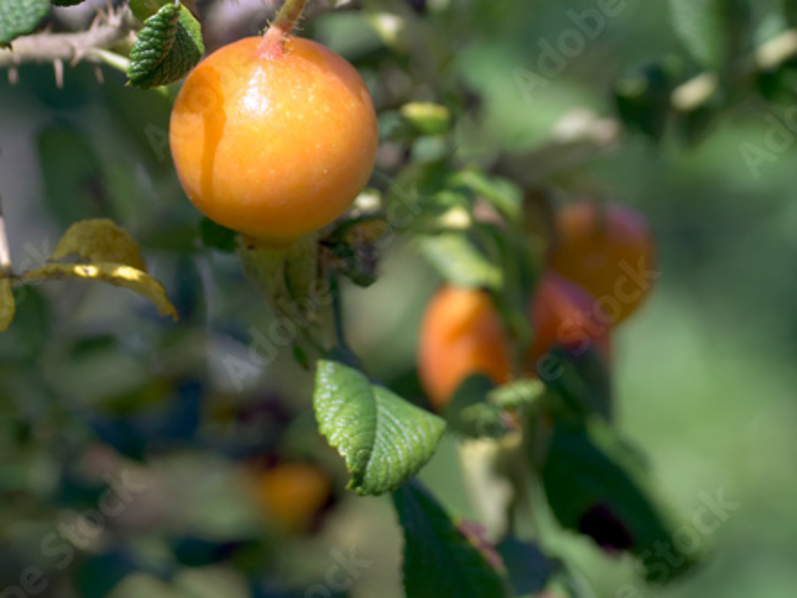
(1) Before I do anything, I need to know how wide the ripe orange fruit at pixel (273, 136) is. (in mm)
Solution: 24
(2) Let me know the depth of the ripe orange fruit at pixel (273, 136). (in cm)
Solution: 20.7
